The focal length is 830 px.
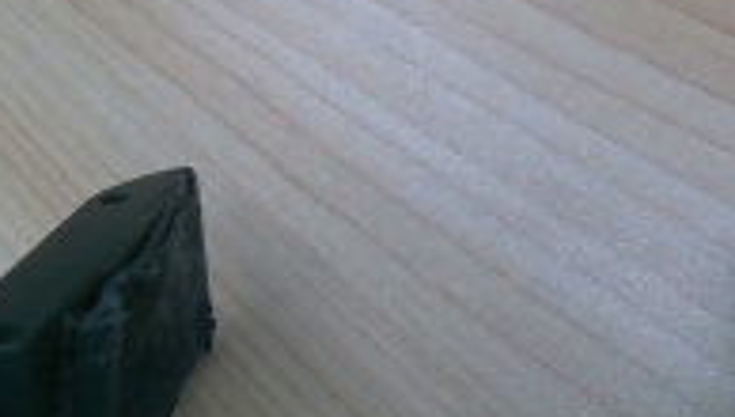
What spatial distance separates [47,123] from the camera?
13.0 cm

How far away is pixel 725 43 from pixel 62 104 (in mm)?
106

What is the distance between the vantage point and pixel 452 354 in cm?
11.0

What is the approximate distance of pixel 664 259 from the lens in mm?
114

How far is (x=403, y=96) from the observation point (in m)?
0.128

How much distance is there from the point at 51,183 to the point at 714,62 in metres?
0.103

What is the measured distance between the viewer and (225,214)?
12.1 cm

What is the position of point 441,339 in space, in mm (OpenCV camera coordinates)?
(10, 17, 111)

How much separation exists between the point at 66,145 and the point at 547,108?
73mm

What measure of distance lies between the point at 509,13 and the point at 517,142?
0.080ft

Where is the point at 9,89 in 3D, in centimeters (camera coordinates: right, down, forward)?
(-5.5, -1.9, 13.3)

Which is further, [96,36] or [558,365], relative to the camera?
[96,36]

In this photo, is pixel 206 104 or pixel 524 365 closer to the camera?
pixel 524 365

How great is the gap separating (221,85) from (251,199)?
0.021 metres

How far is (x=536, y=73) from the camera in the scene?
5.03 inches

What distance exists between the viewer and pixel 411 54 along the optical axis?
131mm

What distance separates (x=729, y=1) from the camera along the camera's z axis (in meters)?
0.132

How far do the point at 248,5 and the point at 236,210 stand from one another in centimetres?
3.7

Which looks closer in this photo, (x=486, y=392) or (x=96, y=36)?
(x=486, y=392)

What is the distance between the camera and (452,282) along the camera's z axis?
0.376 feet

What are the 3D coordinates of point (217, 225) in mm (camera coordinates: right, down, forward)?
(-21, 2, 121)
